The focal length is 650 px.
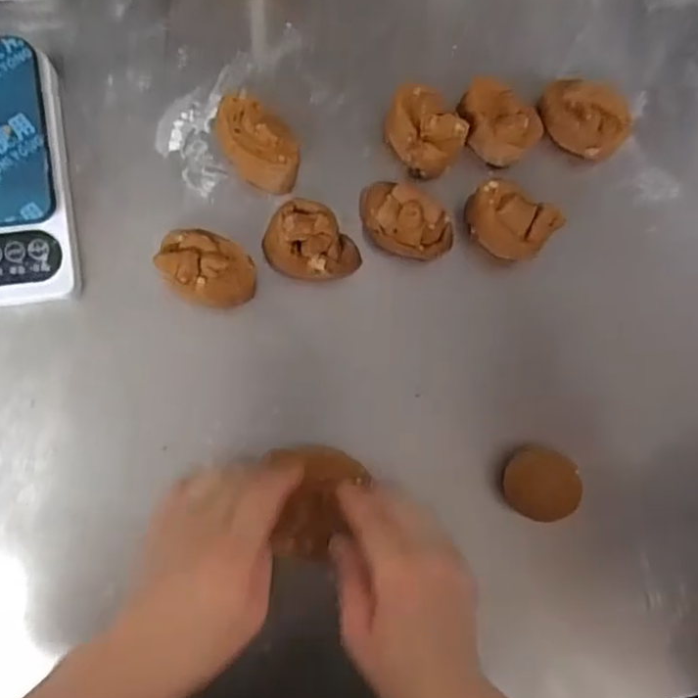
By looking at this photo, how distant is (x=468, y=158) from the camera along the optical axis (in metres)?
0.49

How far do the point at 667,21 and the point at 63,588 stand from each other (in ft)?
2.00

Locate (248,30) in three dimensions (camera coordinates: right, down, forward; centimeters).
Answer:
(-7.4, -23.3, 47.8)

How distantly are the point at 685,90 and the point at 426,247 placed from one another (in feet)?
0.84

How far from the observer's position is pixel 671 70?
513mm

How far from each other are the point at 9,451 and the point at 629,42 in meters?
0.55

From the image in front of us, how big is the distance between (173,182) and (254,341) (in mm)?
126

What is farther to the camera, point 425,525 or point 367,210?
point 367,210

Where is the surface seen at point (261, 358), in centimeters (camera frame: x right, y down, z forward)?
(-6.4, 0.7, 48.3)

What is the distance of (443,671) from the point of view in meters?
0.35

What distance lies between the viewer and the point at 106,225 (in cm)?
45.7

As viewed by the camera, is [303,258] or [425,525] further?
[303,258]

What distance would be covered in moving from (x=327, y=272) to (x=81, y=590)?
0.890 feet

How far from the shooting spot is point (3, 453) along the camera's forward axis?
44.8 centimetres

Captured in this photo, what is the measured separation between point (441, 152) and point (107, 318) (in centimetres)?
26.1

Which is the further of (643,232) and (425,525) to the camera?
(643,232)

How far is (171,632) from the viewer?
33.9cm

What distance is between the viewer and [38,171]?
0.42 metres

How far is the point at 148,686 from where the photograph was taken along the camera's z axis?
0.33 m

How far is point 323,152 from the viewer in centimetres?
48.3

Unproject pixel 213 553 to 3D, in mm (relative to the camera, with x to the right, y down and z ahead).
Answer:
(-73, 111, 355)

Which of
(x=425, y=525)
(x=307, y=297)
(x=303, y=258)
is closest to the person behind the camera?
(x=425, y=525)

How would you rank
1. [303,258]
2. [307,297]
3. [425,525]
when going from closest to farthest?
[425,525]
[303,258]
[307,297]
